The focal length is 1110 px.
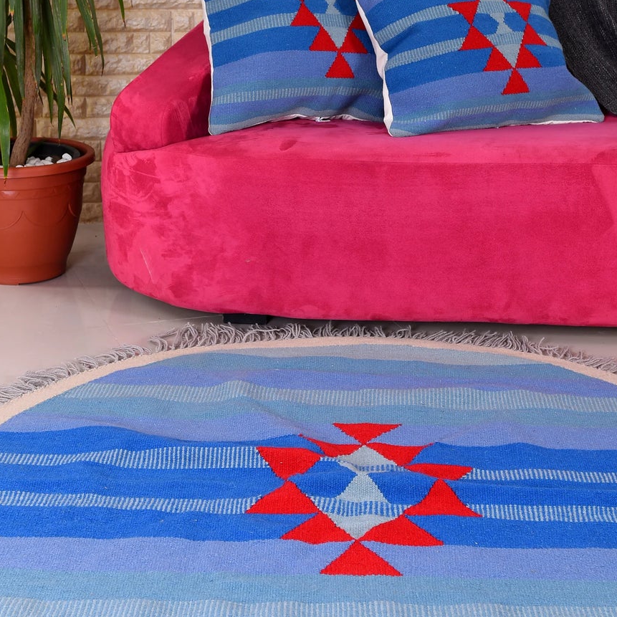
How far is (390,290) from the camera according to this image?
93.8 inches

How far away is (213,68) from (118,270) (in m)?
0.51

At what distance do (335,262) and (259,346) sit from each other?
0.24 meters

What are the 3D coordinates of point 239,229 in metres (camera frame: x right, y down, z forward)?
(-0.15, -0.17, 2.38)

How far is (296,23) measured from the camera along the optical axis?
2526mm

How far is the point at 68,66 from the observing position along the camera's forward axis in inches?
105

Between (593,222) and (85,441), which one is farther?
(593,222)

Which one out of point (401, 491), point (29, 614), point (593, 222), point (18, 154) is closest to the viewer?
point (29, 614)

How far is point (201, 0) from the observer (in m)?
2.76

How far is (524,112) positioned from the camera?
253 cm

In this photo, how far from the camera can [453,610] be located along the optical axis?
4.79 feet

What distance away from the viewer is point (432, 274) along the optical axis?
7.74ft

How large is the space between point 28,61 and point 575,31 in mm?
1392

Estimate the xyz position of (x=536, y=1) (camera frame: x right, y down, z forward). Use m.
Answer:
(0.55, -0.74, 2.65)

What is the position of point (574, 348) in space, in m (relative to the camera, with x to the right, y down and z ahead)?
(0.58, 0.09, 2.39)

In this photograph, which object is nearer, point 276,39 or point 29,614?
point 29,614

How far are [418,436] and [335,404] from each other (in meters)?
0.20

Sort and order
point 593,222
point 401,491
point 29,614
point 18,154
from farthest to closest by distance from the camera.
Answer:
point 18,154 > point 593,222 > point 401,491 > point 29,614

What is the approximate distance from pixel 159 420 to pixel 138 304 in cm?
72

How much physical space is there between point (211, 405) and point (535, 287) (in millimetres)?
765

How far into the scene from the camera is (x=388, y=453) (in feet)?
6.14

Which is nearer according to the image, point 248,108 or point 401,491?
point 401,491

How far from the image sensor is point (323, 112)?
259 centimetres
